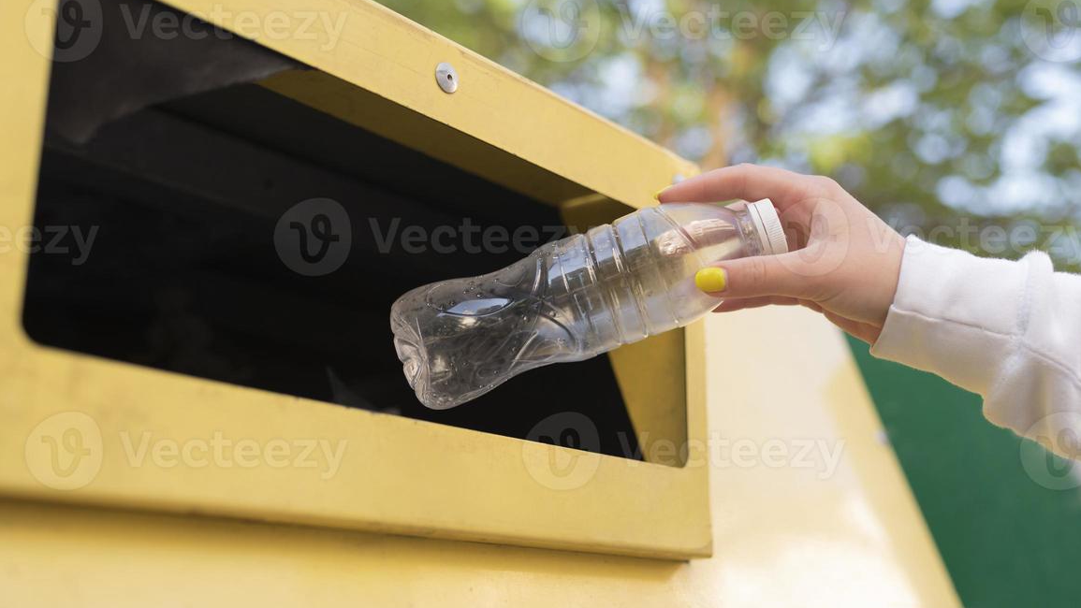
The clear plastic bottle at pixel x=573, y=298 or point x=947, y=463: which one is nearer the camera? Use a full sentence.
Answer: Between the clear plastic bottle at pixel x=573, y=298 and point x=947, y=463, the one more in the foreground is the clear plastic bottle at pixel x=573, y=298.
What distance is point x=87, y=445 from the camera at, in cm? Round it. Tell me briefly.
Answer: Looking through the camera, point x=87, y=445 is about 59cm away.
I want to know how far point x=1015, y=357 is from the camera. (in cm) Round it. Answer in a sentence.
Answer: The distance between the camera and point x=1015, y=357 comes out to 73cm.
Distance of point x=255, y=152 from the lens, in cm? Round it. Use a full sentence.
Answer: Relative to the camera, point x=255, y=152 sits at a depth of 82cm.
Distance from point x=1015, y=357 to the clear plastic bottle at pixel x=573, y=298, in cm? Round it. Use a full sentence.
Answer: Taking depth into account, the clear plastic bottle at pixel x=573, y=298 and point x=1015, y=357 are 23cm apart.
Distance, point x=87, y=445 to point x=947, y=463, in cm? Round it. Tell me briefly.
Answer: Point x=87, y=445 and point x=947, y=463 sit about 66cm from each other.
